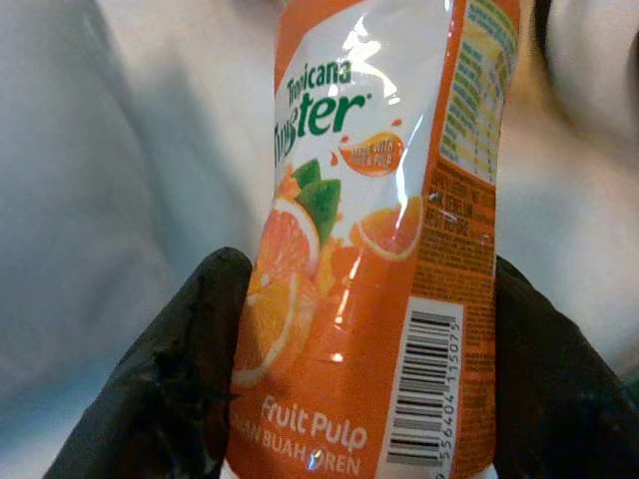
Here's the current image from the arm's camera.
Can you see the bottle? Yes
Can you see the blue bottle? No
